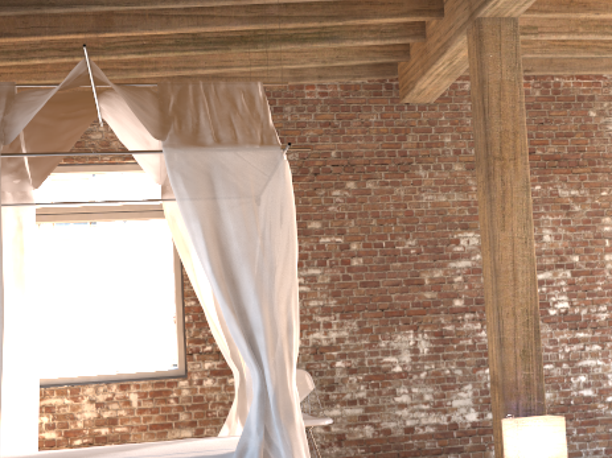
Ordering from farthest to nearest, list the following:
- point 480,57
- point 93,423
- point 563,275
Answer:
point 563,275
point 93,423
point 480,57

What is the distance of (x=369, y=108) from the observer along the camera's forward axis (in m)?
10.2

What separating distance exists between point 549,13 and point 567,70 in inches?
76.0

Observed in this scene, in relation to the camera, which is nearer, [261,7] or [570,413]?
[261,7]

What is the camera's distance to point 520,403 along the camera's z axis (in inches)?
289

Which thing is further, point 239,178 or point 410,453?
point 410,453

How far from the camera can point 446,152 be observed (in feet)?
33.5

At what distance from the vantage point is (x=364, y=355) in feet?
32.4

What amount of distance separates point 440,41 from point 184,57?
2.09 meters

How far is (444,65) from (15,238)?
131 inches

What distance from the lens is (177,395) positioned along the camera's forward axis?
967 cm

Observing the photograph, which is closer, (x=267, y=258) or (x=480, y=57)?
(x=267, y=258)

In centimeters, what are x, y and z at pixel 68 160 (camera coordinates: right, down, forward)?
(-191, -55, 980)

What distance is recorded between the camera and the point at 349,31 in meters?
8.95

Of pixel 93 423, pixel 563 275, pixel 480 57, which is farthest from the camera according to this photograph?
pixel 563 275

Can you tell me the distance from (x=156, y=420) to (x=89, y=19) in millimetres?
3336

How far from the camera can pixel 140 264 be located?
32.4 ft

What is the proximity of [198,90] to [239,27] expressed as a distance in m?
1.24

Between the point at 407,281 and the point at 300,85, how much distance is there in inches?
75.9

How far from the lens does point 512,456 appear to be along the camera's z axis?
23.1 ft

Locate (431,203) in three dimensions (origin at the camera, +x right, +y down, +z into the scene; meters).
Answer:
(1.10, -0.22, 10.13)

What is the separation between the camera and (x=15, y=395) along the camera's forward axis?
7873 millimetres

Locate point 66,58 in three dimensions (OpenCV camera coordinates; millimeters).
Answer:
(-1695, -1218, 8666)
